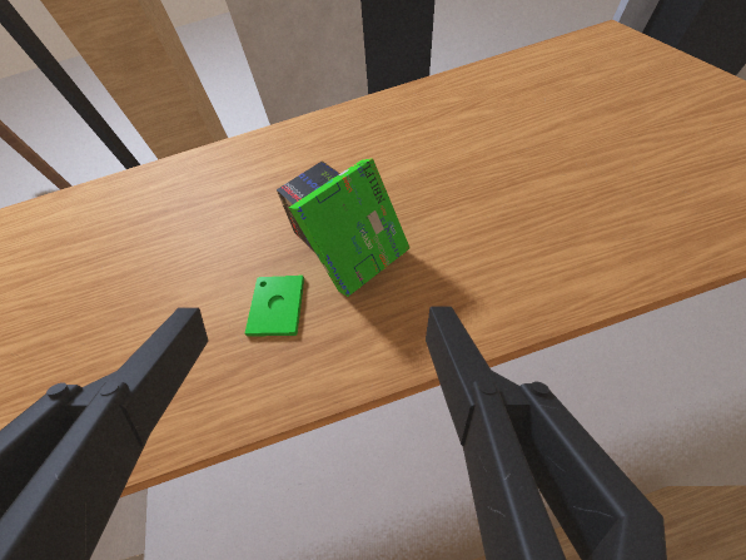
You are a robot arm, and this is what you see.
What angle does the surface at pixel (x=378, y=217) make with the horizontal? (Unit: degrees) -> 60
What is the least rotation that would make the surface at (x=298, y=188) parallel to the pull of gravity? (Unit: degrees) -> 90
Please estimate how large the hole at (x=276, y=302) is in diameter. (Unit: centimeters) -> 2
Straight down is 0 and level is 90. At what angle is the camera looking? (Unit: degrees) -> 33
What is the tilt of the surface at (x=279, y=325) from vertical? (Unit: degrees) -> 90
